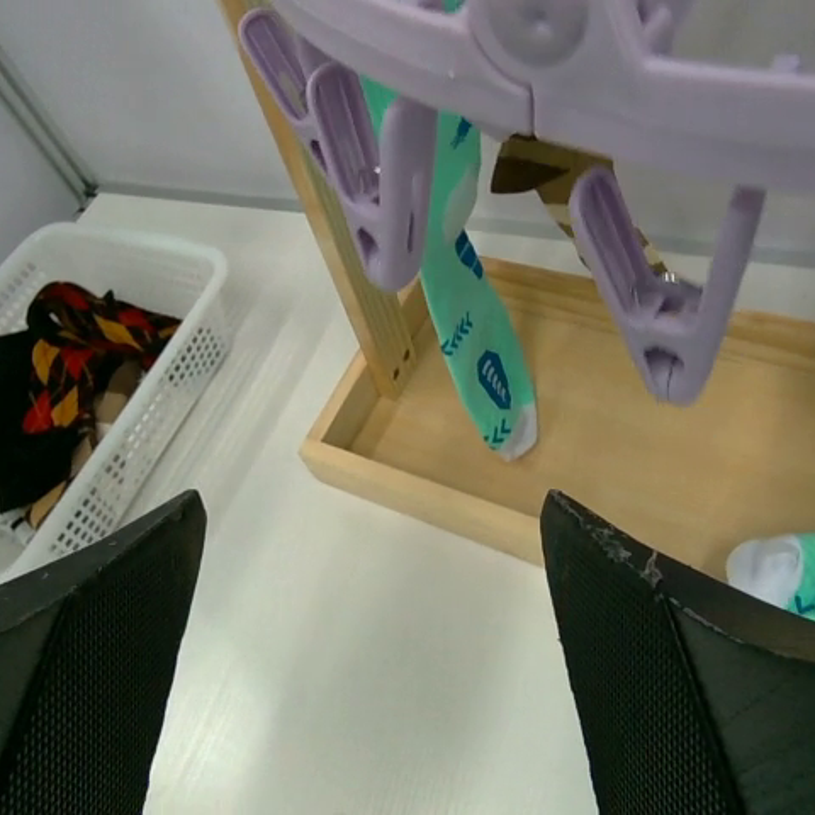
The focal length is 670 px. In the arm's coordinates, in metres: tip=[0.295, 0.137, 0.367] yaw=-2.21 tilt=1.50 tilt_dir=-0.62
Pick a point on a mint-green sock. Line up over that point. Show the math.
Mint-green sock: at (479, 343)
Going straight down, the gripper lands at: (498, 754)
Error right in the picture: about 0.019 m (as if seen from straight overhead; perspective puts the point's pixel left of the landing spot)
Error up in the picture: about 0.266 m
Picture right, in the arm's axes = (cos(yaw), sin(yaw)) = (cos(-2.21), sin(-2.21)) = (-0.597, -0.803)
Picture up, in the arm's axes = (-sin(yaw), cos(yaw)) = (0.803, -0.597)
Move = error right * picture right + error up * picture up = 0.019 * (-0.597, -0.803) + 0.266 * (0.803, -0.597) = (0.202, -0.174) m
New position = tip + move = (0.295, 0.137) + (0.202, -0.174) = (0.497, -0.037) m
Distance to move = sqrt(0.202^2 + (-0.174)^2) = 0.267 m
Already lined up (within 0.02 m)? 0.267 >= 0.02, so no
